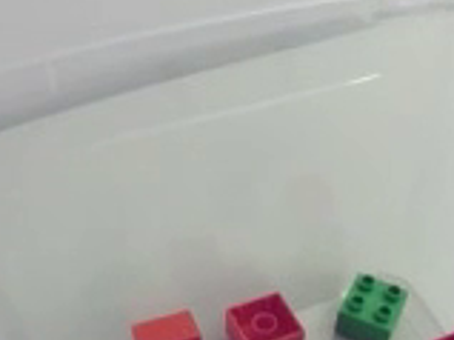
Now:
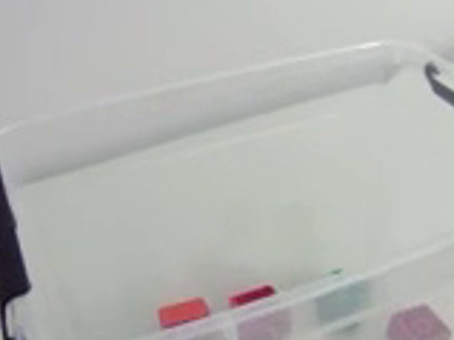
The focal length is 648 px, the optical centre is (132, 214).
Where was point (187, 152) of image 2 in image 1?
[176, 122]
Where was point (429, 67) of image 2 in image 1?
out of view
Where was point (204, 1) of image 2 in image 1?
out of view
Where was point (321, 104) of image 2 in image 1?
[362, 58]
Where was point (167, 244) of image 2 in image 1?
[146, 242]
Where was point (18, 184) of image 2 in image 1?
out of view
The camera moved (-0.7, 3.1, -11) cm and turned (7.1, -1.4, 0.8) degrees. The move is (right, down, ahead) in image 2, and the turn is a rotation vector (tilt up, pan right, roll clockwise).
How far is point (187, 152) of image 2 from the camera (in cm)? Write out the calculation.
Match in image 1: (176, 122)
Lens distortion: small
Corrected for the turn = (176, 122) rotated by (-7.1, 1.4, -0.8) degrees = (191, 202)
Parallax in y = 202 - 152 = 50 px
Pixels from centre = 202 - 214 = -12 px
Depth = (focal length * move down - pixels from centre * move ahead) / parallax = (648 * 3.1 - (-12) * (-11)) / 50 = (2008.8 - 132) / 50 = 1876.8 / 50 = 37.5 cm
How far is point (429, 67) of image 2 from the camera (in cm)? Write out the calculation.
Match in image 1: out of view, so can't triangulate
Estimated depth ≈ 37.1 cm
